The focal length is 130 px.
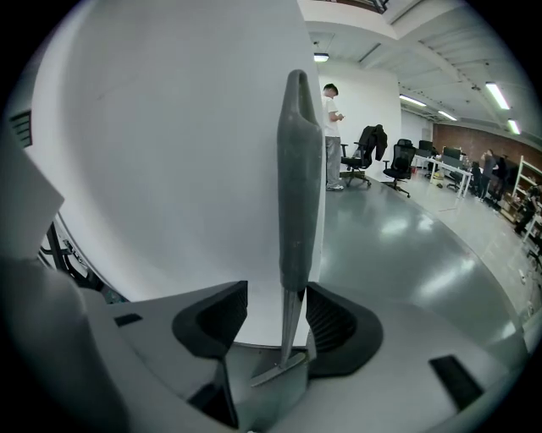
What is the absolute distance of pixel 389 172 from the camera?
1934 mm

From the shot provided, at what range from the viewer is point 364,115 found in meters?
1.77

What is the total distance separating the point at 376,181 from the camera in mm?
2099

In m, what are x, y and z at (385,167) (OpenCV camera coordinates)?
(2.371, -1.100, 2.104)

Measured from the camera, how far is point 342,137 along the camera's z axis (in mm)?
2066

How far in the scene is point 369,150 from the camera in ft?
5.51

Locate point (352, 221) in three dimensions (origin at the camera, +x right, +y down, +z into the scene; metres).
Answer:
(0.833, 0.031, 1.242)

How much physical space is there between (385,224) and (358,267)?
700 millimetres

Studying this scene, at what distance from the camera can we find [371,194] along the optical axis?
1686 millimetres

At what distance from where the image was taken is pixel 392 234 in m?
0.96

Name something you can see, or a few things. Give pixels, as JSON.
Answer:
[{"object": "wall", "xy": [152, 170]}, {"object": "person", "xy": [331, 134]}, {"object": "dark floor", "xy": [406, 245]}]

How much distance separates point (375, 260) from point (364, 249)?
0.433 feet

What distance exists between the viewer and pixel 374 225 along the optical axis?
1.12 metres
